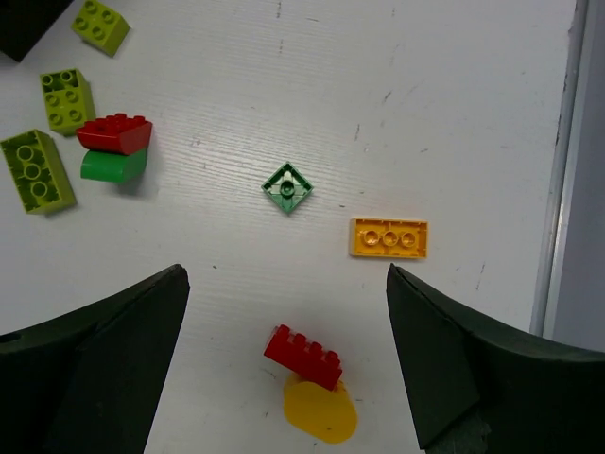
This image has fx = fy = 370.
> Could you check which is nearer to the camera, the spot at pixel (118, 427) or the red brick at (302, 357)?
the spot at pixel (118, 427)
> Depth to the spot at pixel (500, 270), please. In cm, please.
about 34.0cm
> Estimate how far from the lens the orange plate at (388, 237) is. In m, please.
about 0.331m
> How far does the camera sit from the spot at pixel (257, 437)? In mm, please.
about 329mm
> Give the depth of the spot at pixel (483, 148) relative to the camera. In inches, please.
about 13.4in
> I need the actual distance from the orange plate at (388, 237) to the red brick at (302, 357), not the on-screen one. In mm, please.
about 128mm
